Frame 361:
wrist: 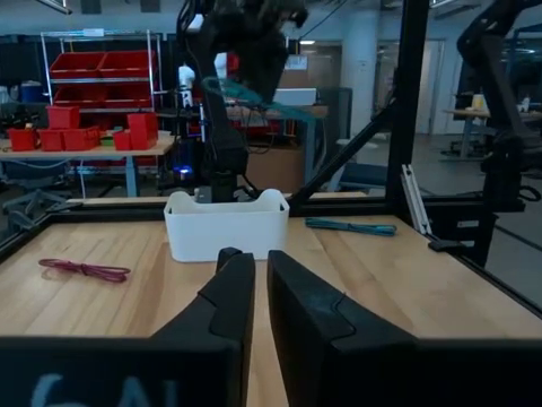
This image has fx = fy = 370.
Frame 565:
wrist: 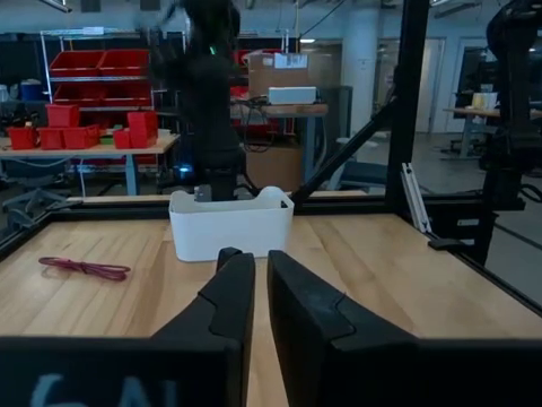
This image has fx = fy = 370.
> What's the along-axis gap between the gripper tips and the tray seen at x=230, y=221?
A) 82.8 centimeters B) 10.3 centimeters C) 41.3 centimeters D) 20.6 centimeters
C)
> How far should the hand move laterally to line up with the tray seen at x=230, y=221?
1.5 centimeters to the left
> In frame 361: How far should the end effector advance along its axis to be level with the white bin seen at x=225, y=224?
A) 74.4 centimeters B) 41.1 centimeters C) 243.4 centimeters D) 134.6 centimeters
B)
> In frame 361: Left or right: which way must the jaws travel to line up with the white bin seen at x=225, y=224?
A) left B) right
A)
